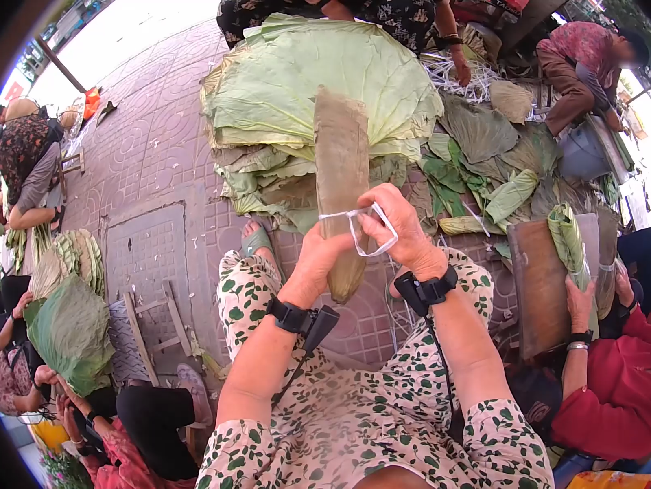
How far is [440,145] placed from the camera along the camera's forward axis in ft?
2.810

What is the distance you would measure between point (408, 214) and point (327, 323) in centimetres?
18.5

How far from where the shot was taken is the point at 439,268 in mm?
306

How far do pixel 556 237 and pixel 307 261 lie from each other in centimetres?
60.2

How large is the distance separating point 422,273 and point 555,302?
48.9 cm

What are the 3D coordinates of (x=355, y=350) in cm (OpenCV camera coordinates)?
(8.9, 32.5, 71.9)

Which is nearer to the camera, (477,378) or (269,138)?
(477,378)

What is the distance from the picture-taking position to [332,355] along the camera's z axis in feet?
2.318

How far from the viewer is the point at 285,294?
0.322 metres

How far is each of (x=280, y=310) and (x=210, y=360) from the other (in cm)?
61.4

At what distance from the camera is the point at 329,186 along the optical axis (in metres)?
0.344

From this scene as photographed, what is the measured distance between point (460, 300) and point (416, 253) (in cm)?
9.5

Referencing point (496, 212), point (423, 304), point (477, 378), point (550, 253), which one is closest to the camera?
point (477, 378)

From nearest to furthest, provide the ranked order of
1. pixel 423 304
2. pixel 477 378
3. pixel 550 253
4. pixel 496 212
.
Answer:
pixel 477 378
pixel 423 304
pixel 550 253
pixel 496 212

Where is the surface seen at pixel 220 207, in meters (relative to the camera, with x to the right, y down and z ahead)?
(-0.365, -0.129, 0.812)

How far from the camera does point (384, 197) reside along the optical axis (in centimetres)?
31.5

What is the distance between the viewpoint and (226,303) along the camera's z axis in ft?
1.121

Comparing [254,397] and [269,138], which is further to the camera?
[269,138]

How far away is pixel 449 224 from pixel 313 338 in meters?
0.624

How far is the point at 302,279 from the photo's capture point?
320 millimetres

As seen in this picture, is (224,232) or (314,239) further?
(224,232)

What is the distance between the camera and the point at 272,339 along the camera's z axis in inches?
12.28

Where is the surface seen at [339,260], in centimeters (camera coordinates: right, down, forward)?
(2.0, 2.2, 35.1)
